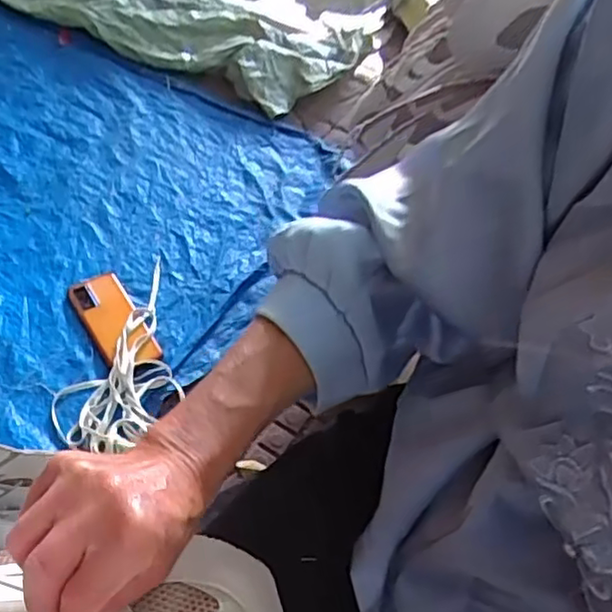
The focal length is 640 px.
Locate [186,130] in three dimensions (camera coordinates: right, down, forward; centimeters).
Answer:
(-21.5, -28.5, 114.7)

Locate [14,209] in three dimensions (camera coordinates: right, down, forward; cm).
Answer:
(-45.3, -15.1, 96.6)

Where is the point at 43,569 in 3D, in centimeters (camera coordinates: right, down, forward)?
(-10.9, 10.9, 23.5)

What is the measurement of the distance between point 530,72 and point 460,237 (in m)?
0.07

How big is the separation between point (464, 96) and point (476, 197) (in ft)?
1.14

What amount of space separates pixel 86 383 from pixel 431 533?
0.56 metres

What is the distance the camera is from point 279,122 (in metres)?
1.19

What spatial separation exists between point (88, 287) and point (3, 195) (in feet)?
0.79

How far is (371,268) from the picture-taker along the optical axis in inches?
15.23

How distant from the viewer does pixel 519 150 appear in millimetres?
327

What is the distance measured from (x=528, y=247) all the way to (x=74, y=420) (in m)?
0.61

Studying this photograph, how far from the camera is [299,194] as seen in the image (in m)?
1.10

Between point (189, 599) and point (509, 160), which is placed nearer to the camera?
point (189, 599)

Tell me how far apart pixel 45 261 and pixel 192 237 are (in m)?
0.23

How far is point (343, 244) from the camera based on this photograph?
38.5 cm

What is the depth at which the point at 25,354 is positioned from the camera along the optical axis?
0.81 meters

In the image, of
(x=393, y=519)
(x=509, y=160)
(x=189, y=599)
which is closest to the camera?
(x=189, y=599)

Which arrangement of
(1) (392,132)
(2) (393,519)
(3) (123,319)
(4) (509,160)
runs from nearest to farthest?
(4) (509,160)
(2) (393,519)
(1) (392,132)
(3) (123,319)

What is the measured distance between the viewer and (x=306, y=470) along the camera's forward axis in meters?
0.46

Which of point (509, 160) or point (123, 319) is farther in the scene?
point (123, 319)

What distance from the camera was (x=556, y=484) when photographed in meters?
0.30

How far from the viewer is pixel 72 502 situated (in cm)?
25.0
